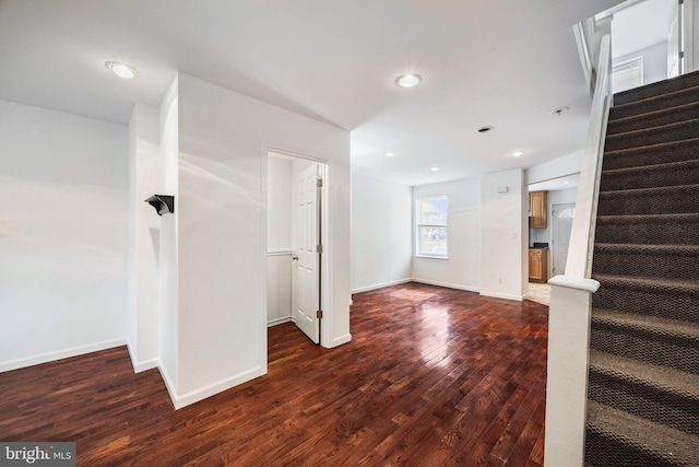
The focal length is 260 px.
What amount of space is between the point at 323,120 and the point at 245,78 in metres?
0.93

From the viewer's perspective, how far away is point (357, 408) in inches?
76.4

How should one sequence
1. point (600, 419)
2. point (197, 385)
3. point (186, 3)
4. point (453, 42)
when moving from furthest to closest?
point (197, 385) → point (453, 42) → point (186, 3) → point (600, 419)

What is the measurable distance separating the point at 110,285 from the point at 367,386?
3.03 metres

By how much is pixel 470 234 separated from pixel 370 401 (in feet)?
15.7

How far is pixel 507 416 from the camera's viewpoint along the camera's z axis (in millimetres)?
1859

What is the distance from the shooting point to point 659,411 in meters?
1.14

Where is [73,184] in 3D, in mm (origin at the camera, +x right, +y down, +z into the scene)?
(-2919, -520, 2715)

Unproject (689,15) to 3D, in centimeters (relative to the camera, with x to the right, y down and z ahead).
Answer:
(368, -235, 277)

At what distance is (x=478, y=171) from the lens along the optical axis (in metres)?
5.23

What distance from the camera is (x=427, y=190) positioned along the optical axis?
261 inches

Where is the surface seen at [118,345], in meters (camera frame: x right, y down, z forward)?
(-2.65, 1.28, 2.94)

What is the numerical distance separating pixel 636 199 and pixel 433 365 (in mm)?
2181

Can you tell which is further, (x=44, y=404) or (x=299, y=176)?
(x=299, y=176)

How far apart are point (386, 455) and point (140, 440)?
1.56 metres

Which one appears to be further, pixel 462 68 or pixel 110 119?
pixel 110 119

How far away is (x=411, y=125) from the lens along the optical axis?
3.01 m

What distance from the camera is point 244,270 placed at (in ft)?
7.47

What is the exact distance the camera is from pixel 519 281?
16.3 feet

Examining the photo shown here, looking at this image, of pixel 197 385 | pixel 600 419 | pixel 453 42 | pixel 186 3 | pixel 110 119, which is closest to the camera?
pixel 600 419

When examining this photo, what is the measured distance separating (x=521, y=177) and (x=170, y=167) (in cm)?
561

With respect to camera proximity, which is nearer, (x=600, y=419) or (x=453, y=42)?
(x=600, y=419)

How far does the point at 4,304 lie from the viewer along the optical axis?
2.42m
